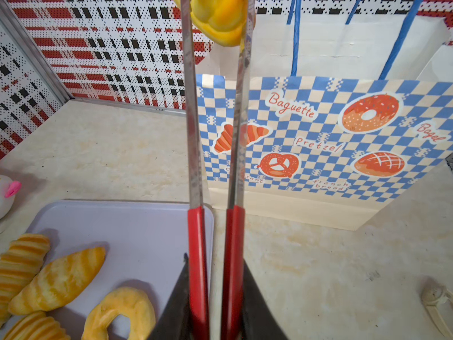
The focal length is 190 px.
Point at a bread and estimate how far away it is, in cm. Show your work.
Location: (64, 277)
Edges: (44, 267), (74, 298)
Size in the image = sqrt((74 - 44)**2 + (298 - 267)**2) = 43 px
True size ~ 6.8 cm
Depth = focal length * true size / size in the image = 190 * 6.8 / 43 = 30.0 cm
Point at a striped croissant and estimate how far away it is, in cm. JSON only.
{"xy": [17, 261], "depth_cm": 32.2}
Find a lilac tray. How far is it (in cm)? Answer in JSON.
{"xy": [140, 231], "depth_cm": 37.8}
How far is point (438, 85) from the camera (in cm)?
15.4
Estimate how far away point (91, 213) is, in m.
0.41
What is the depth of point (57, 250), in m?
0.37
